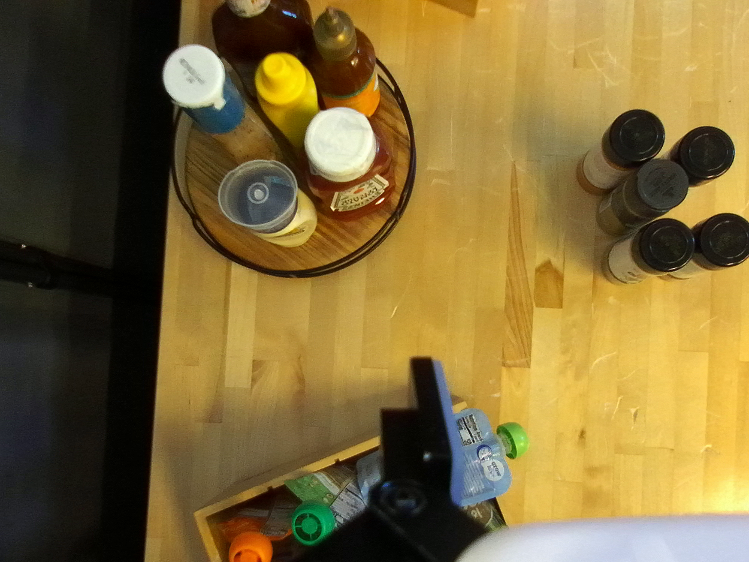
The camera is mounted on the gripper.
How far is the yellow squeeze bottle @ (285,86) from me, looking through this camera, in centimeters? 48.2
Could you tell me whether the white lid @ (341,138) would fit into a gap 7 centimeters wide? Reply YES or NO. YES
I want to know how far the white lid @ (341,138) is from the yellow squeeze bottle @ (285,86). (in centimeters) 6.2
